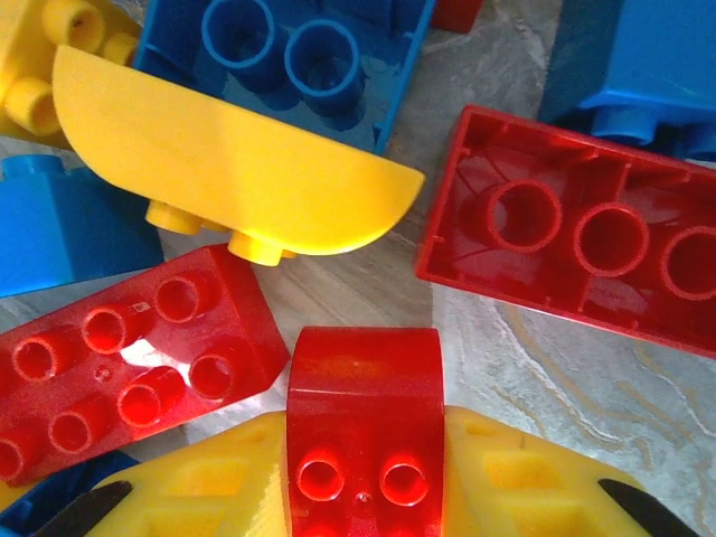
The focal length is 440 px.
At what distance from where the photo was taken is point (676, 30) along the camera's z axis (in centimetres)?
6.4

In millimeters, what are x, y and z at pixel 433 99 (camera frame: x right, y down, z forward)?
(17, -38, 97)

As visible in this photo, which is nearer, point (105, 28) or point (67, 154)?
point (105, 28)

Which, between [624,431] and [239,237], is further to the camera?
[624,431]

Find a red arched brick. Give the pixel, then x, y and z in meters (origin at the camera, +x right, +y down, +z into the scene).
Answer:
[361,387], at (0.000, 0.022, 0.083)

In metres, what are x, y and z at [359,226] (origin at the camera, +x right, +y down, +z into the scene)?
(0.000, -0.007, 0.070)

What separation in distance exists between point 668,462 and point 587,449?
0.02 meters

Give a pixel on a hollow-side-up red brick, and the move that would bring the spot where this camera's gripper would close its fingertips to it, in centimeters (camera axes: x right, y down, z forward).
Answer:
[571,236], offset (3.7, -4.1, -1.5)

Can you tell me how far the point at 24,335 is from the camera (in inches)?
3.51

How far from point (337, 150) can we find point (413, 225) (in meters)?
0.04

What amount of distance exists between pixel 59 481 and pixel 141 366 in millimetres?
38

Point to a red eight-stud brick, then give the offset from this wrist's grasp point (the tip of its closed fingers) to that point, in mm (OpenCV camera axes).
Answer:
[124, 370], offset (-49, -15, -5)

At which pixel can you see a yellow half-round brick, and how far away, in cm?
(223, 157), 7.0 cm

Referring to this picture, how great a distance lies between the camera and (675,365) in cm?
10.0

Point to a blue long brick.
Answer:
(293, 56)

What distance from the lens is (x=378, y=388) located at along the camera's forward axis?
3.25 inches

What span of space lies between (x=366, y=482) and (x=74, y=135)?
0.260ft

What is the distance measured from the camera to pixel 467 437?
7.8cm

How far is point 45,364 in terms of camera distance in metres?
0.09

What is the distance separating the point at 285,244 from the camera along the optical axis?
71 millimetres

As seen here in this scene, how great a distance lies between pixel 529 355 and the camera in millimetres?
102

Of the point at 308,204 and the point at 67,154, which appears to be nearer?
the point at 308,204
